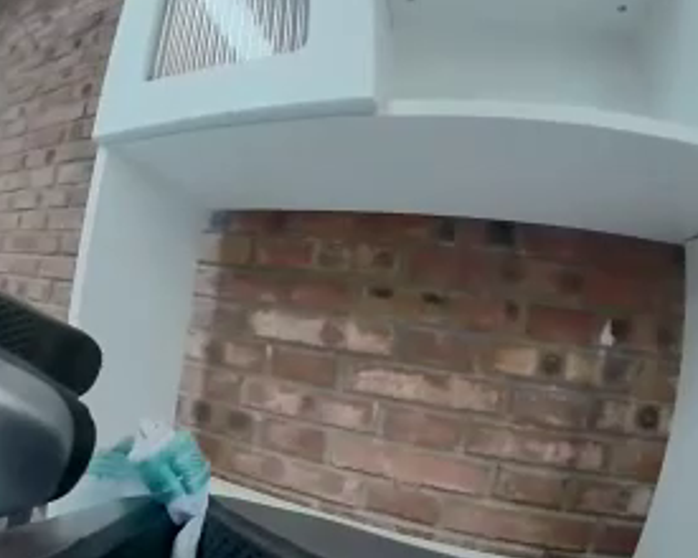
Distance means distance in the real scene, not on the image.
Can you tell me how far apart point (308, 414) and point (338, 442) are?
6.4 cm

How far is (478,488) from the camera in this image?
549 mm

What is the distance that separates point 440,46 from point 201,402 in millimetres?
698

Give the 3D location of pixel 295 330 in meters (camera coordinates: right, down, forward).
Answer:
(-0.082, 0.083, 0.613)

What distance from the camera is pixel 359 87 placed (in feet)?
0.990

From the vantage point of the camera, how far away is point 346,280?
617mm

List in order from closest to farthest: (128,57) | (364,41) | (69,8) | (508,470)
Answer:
(364,41) → (128,57) → (508,470) → (69,8)

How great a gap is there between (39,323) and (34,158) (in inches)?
40.14

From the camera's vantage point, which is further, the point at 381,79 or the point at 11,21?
the point at 11,21

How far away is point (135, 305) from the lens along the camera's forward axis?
1.400 feet

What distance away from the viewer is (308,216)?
0.639 meters

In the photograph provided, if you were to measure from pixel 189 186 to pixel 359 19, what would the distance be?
12.24 inches

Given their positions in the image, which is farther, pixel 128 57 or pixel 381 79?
pixel 128 57

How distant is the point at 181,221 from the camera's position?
1.724ft

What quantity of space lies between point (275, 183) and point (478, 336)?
359mm

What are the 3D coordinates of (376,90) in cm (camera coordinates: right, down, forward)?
(2.9, -14.8, 30.4)

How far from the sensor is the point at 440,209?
1.722 ft

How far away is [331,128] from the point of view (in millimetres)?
339

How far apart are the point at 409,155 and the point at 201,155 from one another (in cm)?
21.8

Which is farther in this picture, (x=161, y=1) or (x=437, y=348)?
(x=437, y=348)

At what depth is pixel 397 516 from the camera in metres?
0.551

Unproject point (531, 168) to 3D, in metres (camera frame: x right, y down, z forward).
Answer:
(0.179, -0.104, 0.383)

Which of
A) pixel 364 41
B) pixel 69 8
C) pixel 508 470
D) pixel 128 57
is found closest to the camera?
pixel 364 41
